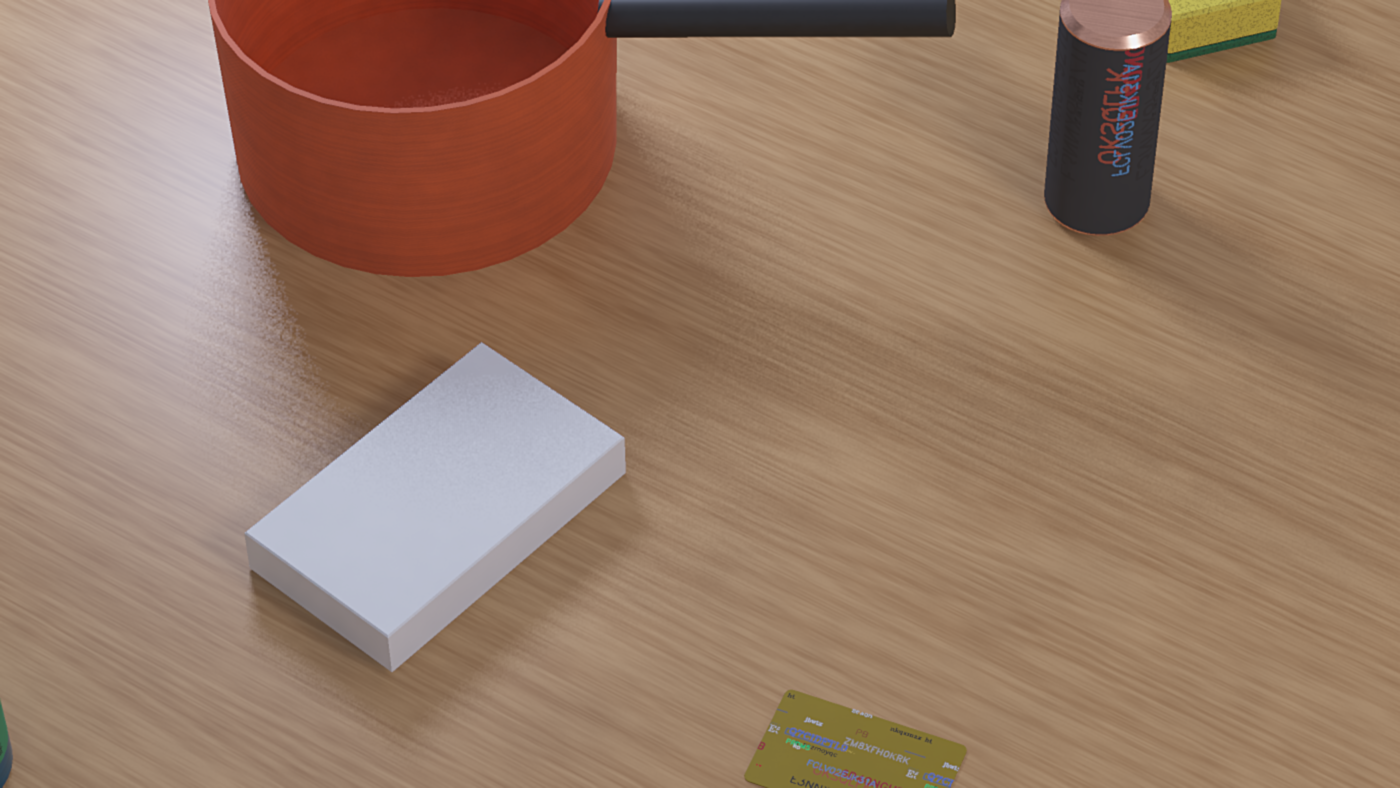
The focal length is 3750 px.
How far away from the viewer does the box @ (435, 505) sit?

Approx. 1.7 m.

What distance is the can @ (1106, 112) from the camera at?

Approx. 1.8 m.

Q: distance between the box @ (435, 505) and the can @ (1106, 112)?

Approx. 0.4 m.

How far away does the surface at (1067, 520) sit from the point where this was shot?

Approx. 1.7 m.

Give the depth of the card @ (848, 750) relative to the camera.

Approx. 1.7 m.

